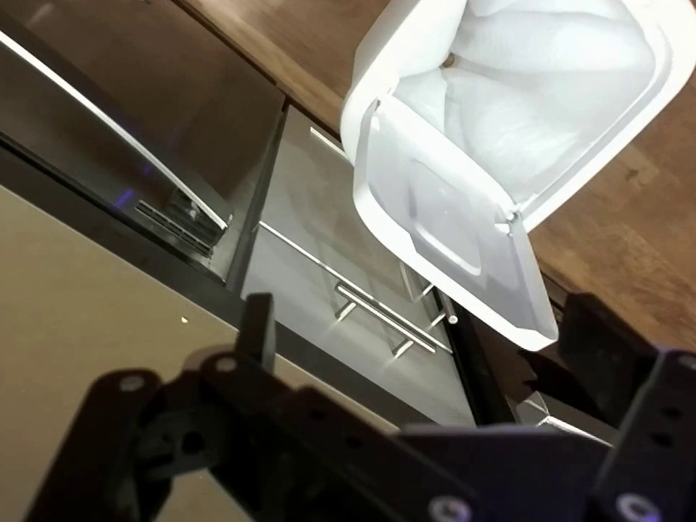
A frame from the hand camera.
Find how much deeper the spot at <423, 303> is than the spot at <142, 446> in this image.
A: 1.341 m
B: 2.788 m
C: 0.645 m
Answer: C
Check whether the distance from the camera to the spot at <11, 424> is below 0.2 m.
A: No
B: Yes
Answer: A
Which has the larger distance to the camera, the spot at <160, 262> or the spot at <429, 172>?
A: the spot at <429, 172>
B: the spot at <160, 262>
Answer: A
depth from camera for the spot at <594, 188>
A: 1.297 m
B: 2.542 m
Answer: A
What's the range from the camera to the spot at <689, 93>?
A: 0.609 m
B: 1.200 m
C: 0.309 m
D: 0.157 m
Answer: B
What's the as-the-crow-flies distance from the spot at <689, 93> to the spot at <594, 188>?
A: 0.267 m
B: 0.136 m
C: 0.521 m
D: 0.070 m
Answer: A
